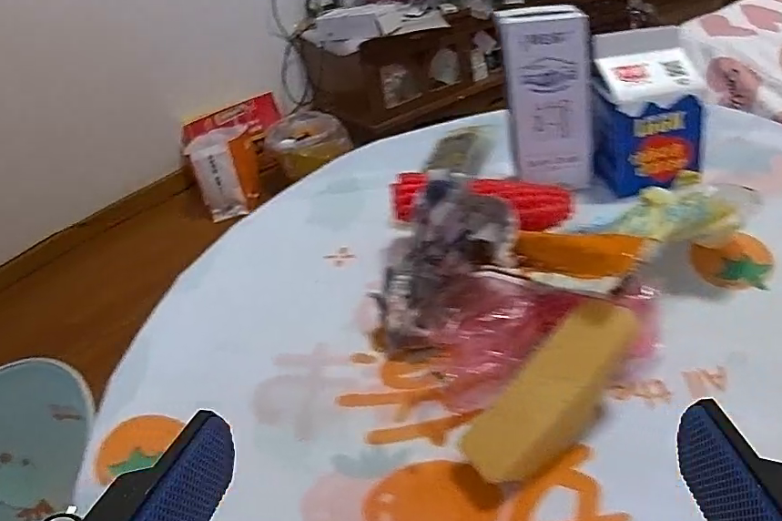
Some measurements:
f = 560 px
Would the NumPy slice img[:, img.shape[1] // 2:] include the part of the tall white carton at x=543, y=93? Yes.
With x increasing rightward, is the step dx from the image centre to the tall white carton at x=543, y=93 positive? Yes.
